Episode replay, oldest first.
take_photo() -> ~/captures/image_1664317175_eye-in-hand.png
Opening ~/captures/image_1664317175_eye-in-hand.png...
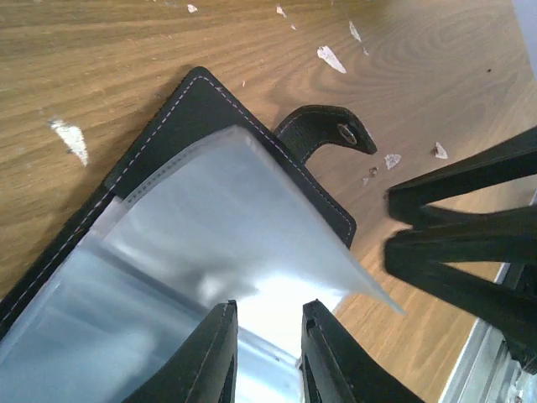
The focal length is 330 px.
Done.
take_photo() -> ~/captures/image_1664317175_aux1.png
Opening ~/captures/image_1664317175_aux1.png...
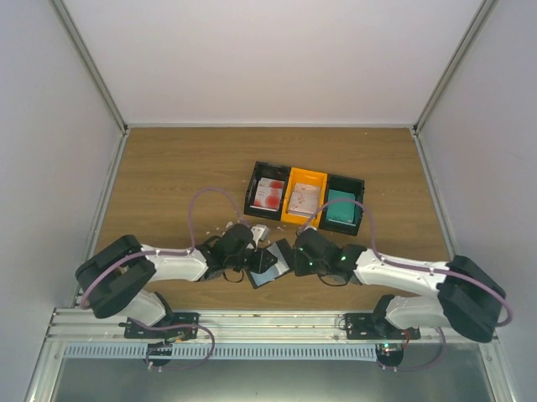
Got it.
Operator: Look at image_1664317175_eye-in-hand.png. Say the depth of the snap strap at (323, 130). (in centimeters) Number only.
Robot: 13.5
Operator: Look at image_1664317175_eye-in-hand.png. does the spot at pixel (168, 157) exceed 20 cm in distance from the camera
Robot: no
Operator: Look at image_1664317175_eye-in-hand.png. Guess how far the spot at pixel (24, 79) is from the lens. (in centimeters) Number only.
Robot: 9.3
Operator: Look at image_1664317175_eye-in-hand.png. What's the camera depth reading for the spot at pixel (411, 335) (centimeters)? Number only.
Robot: 18.9
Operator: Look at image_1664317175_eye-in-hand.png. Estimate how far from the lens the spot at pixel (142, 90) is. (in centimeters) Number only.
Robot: 11.3
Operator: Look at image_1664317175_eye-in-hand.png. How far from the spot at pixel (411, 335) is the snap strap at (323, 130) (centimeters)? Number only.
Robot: 13.4
